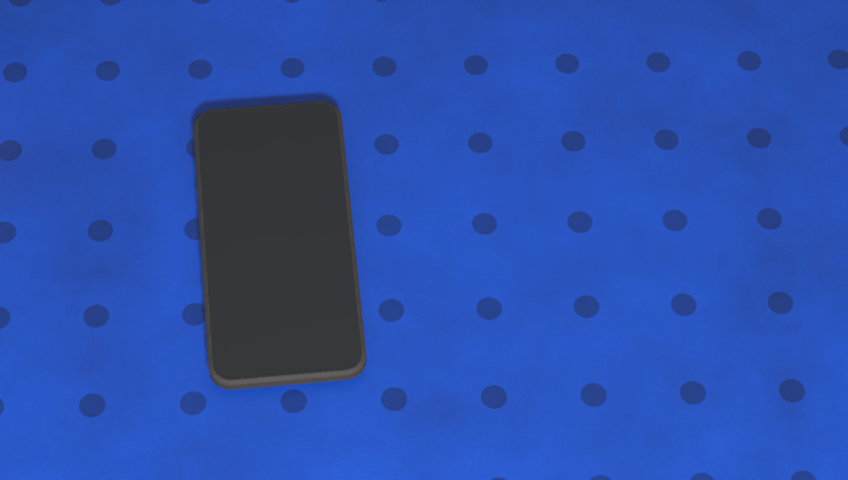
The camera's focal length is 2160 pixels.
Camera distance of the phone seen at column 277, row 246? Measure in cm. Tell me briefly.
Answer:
98.9 centimeters or so.
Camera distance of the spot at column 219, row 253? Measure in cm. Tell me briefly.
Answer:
98.7 centimeters or so.
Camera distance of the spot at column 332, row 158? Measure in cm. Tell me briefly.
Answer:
101.3 centimeters or so.
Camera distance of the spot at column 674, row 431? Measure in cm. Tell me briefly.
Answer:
95.7 centimeters or so.
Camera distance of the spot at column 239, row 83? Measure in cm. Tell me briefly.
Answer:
104.3 centimeters or so.
